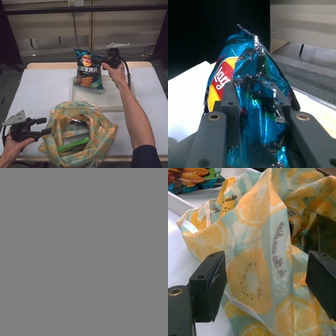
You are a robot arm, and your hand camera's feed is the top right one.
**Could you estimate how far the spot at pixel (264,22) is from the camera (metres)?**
approximately 1.179 m

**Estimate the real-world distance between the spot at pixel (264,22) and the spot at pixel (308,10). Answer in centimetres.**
approximately 37.2 cm

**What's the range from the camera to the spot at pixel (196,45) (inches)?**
approximately 50.6 in

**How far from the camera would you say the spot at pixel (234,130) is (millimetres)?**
approximately 78 mm

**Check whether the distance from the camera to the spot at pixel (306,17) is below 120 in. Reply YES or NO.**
YES

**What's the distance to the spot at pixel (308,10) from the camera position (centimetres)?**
approximately 124.6 cm

